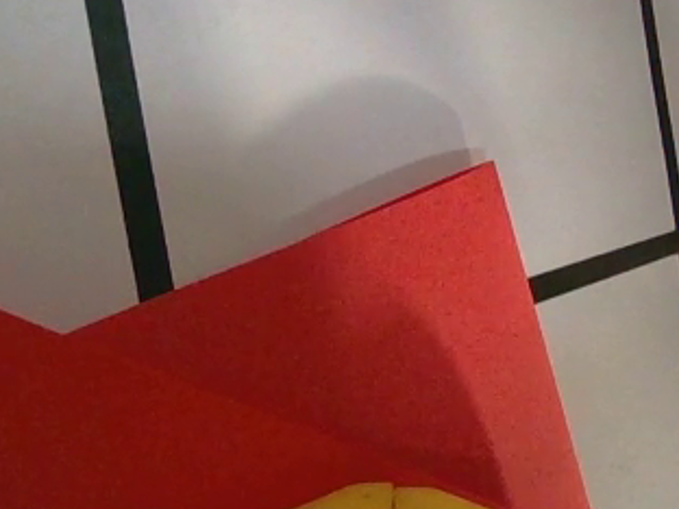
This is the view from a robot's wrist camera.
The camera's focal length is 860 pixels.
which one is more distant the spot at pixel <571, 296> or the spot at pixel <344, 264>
Looks like the spot at pixel <571, 296>.
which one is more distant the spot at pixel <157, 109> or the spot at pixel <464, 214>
Looks like the spot at pixel <464, 214>.
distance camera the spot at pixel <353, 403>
Maybe 9.8 centimetres.
